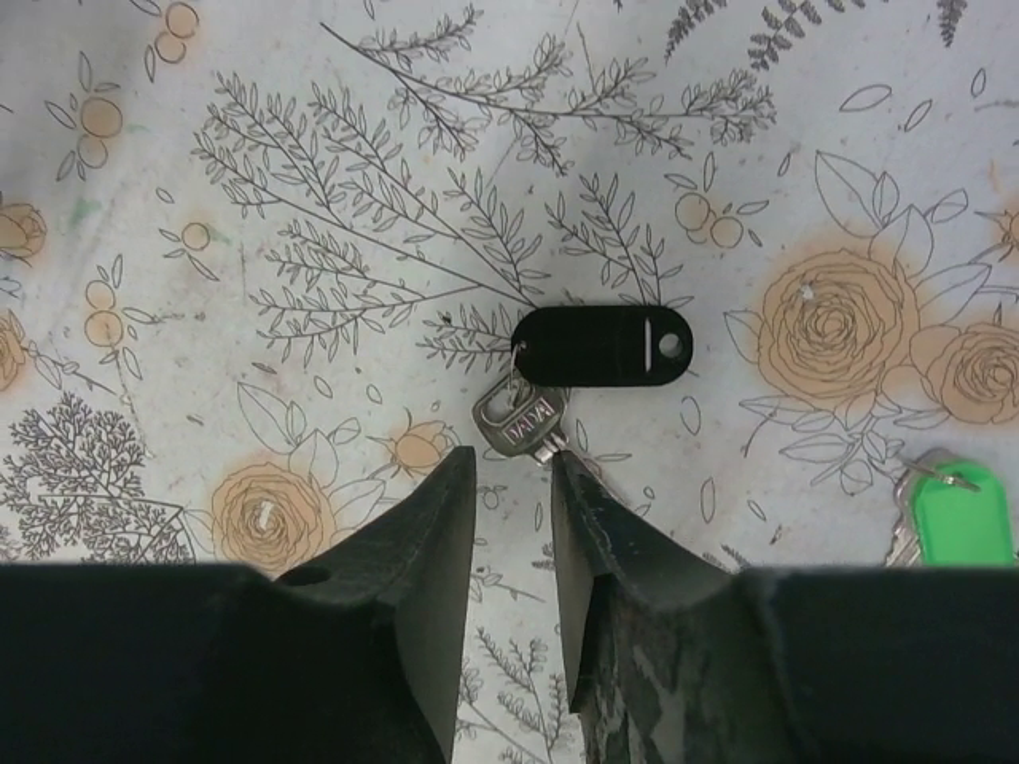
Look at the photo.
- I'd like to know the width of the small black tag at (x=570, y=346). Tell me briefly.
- A gripper closing on the small black tag at (x=570, y=346) needs an opening of about 0.021m.
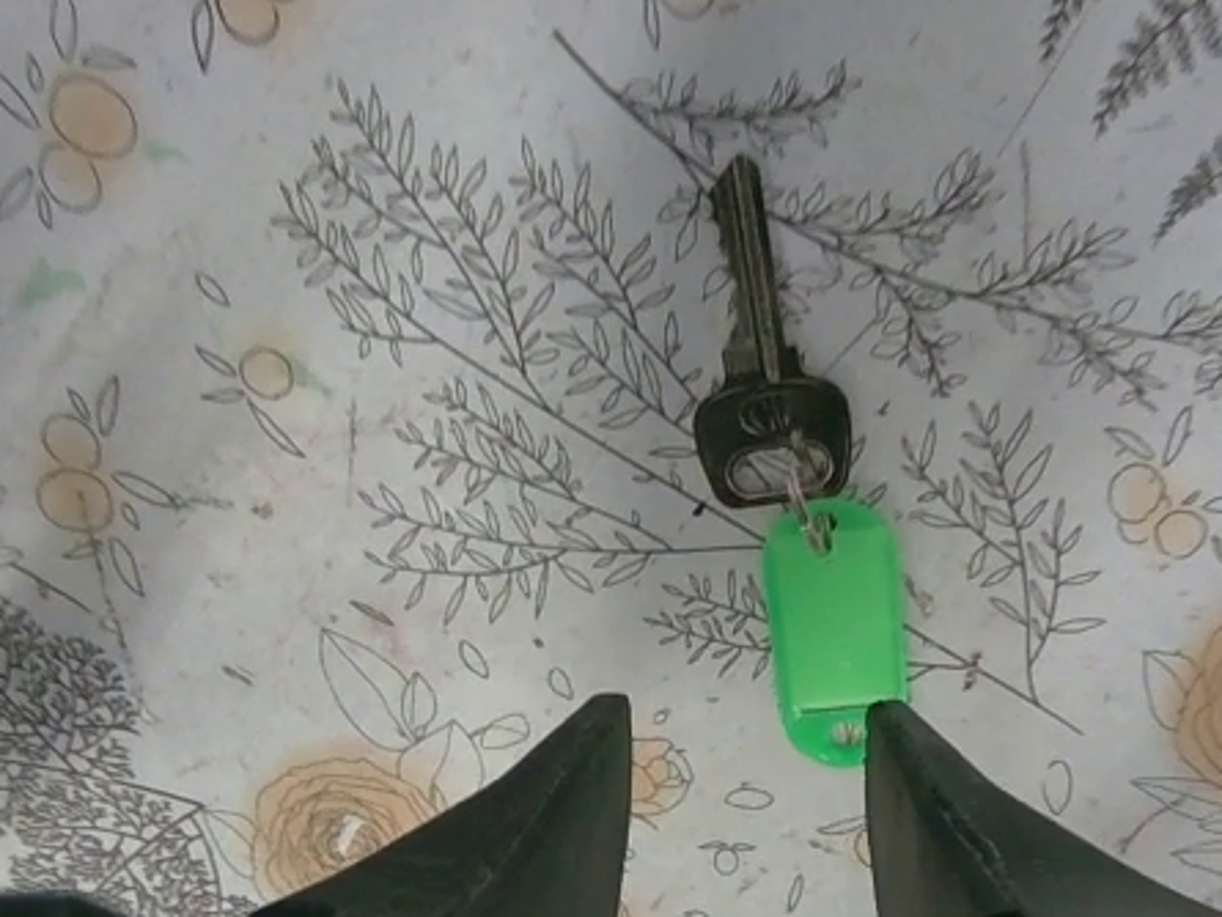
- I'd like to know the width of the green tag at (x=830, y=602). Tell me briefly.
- A gripper closing on the green tag at (x=830, y=602) needs an opening of about 0.021m.
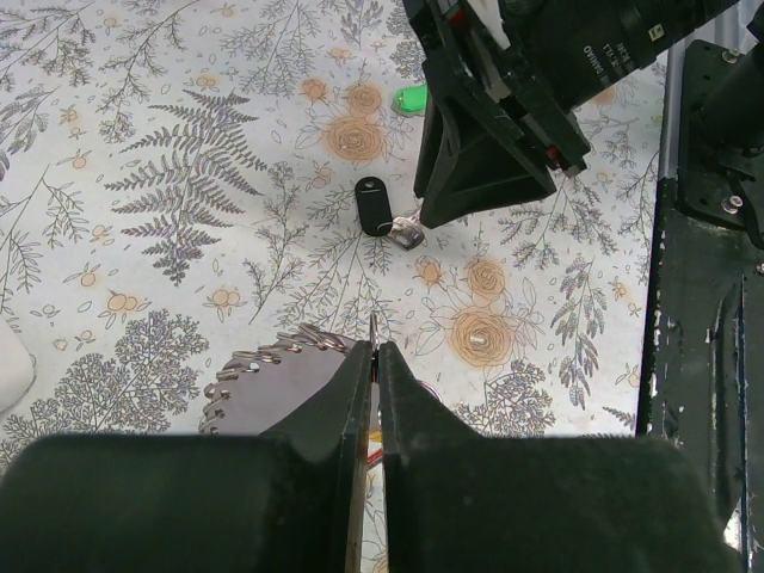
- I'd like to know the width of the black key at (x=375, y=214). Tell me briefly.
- A gripper closing on the black key at (x=375, y=214) needs an opening of about 0.020m.
